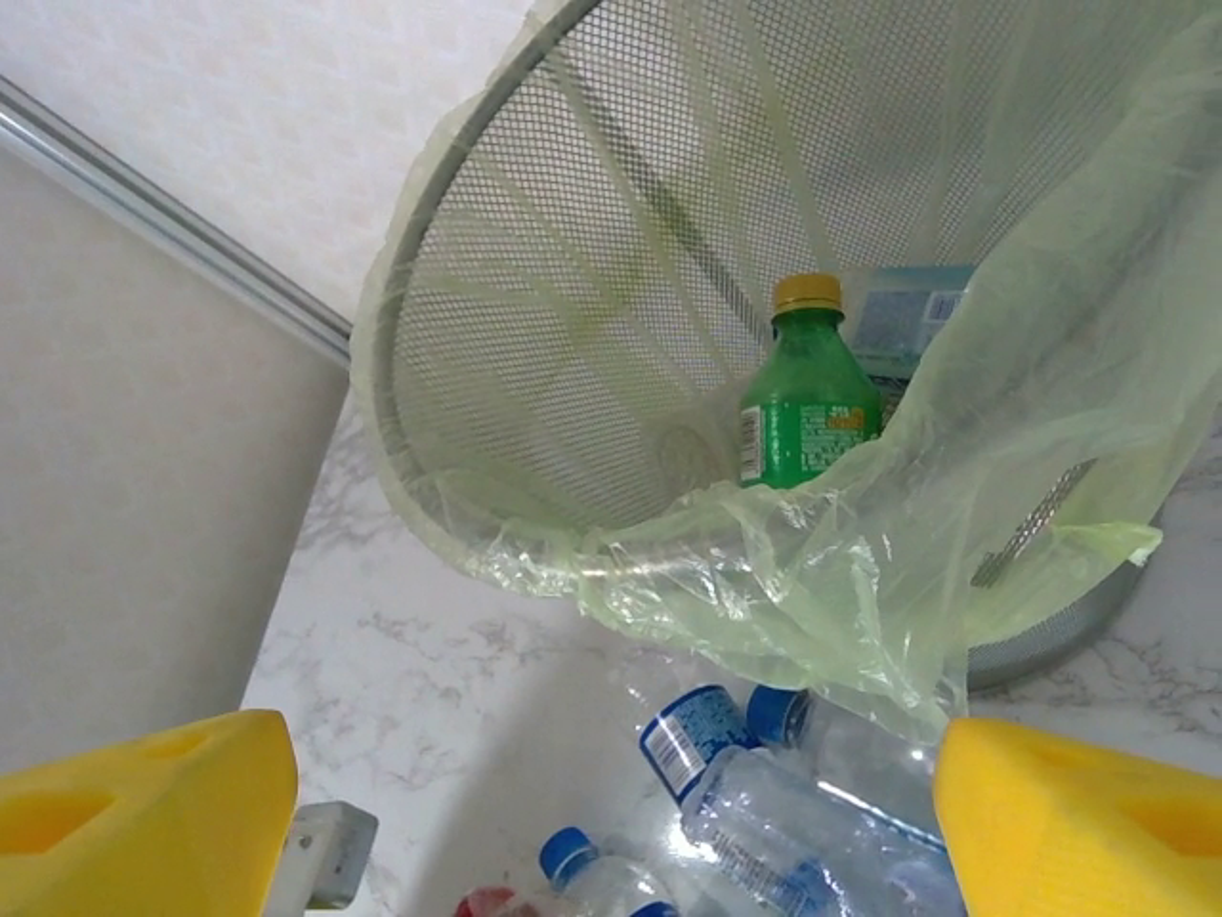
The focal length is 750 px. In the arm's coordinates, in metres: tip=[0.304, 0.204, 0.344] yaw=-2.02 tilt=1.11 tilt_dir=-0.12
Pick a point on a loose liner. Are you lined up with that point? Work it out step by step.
Loose liner: at (991, 499)
Where the gripper would land if lowered vertically: (1040, 901)
Gap right in the image ≈ 0.046 m, ignoring height (the point only appears left of the landing spot because of the viewpoint)
Gap up in the image ≈ 0.047 m
Image right, in the arm's axes = (cos(yaw), sin(yaw)) = (cos(-2.02), sin(-2.02)) = (-0.434, -0.901)
Image up, in the arm's axes = (-sin(yaw), cos(yaw)) = (0.901, -0.434)
Move = gap right * image right + gap up * image up = 0.046 * (-0.434, -0.901) + 0.047 * (0.901, -0.434) = (0.022, -0.062) m
Goal = tip + move = (0.304, 0.204) + (0.022, -0.062) = (0.326, 0.142) m
Distance to move = sqrt(0.022^2 + (-0.062)^2) = 0.066 m
Lined up (within 0.02 m)? 0.066 >= 0.02, so no
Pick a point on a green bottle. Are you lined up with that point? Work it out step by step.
Green bottle: at (812, 405)
Where the gripper would land if lowered vertically: (1040, 901)
Gap right in the image ≈ -0.015 m
Gap up in the image ≈ 0.168 m
Image right, in the arm's axes = (cos(yaw), sin(yaw)) = (cos(-2.02), sin(-2.02)) = (-0.434, -0.901)
Image up, in the arm's axes = (-sin(yaw), cos(yaw)) = (0.901, -0.434)
Move = gap right * image right + gap up * image up = -0.015 * (-0.434, -0.901) + 0.168 * (0.901, -0.434) = (0.158, -0.059) m
Goal = tip + move = (0.304, 0.204) + (0.158, -0.059) = (0.462, 0.145) m
Distance to move = sqrt(0.158^2 + (-0.059)^2) = 0.169 m
Lined up (within 0.02 m)? 0.169 >= 0.02, so no
